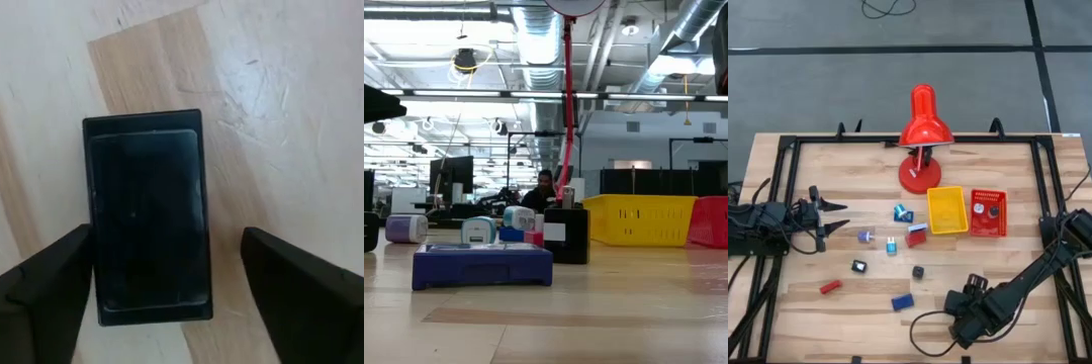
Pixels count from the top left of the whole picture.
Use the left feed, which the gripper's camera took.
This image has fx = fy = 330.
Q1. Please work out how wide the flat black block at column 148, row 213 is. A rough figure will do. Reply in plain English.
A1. The flat black block at column 148, row 213 is approximately 3 cm in width.

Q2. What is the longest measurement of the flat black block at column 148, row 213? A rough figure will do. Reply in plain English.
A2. A ruler laid along the flat black block at column 148, row 213 would read about 5 cm.

